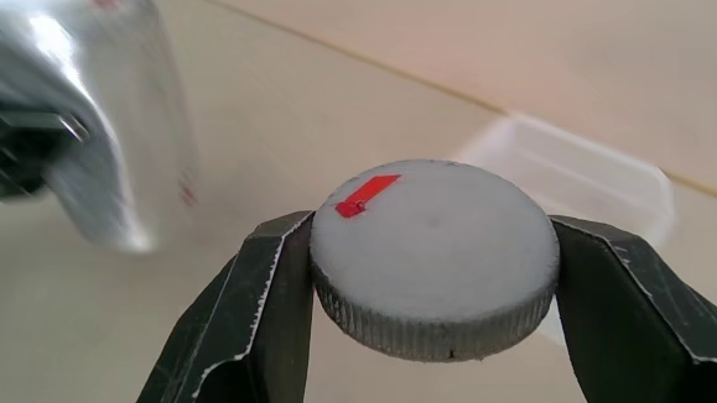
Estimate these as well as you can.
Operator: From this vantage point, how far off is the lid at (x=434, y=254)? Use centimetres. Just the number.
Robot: 8.9
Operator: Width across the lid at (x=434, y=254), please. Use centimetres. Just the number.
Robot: 4.5
